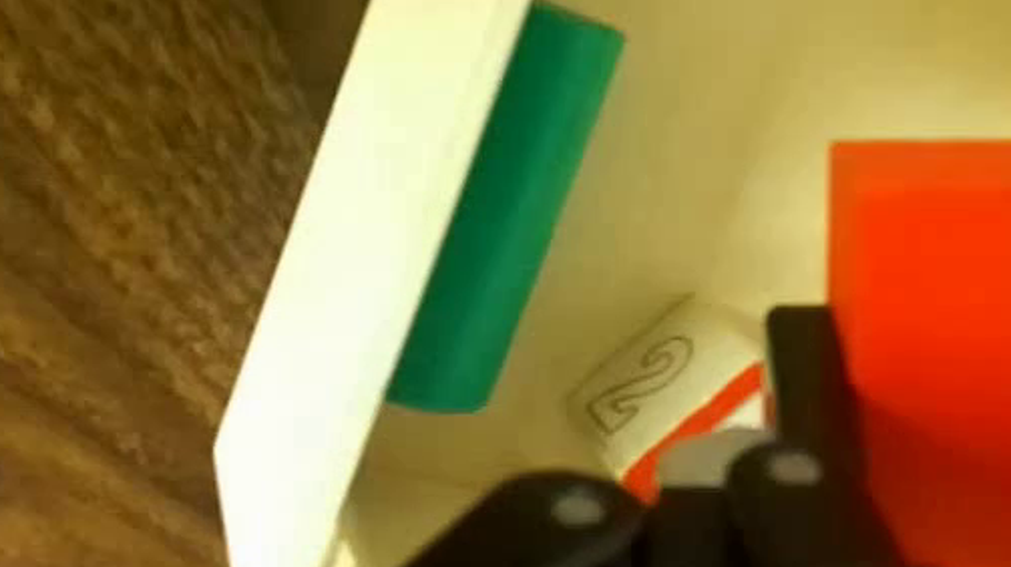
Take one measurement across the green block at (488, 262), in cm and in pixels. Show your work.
True span ≈ 6.3 cm
Endpoints: (433, 413), (580, 17)
Span in the image = √((580 - 433)² + (413 - 17)²) = 422 px
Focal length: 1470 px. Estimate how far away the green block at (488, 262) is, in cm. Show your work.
Distance = focal length · true span / span in the image = 1470 · 6.3 / 422 = 21.9 cm
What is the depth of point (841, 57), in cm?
25.3
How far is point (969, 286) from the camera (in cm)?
14.7
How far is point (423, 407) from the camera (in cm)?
22.1
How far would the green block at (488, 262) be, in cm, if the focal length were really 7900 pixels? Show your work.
Distance = focal length · true span / span in the image = 7900 · 6.3 / 422 = 117.9 cm
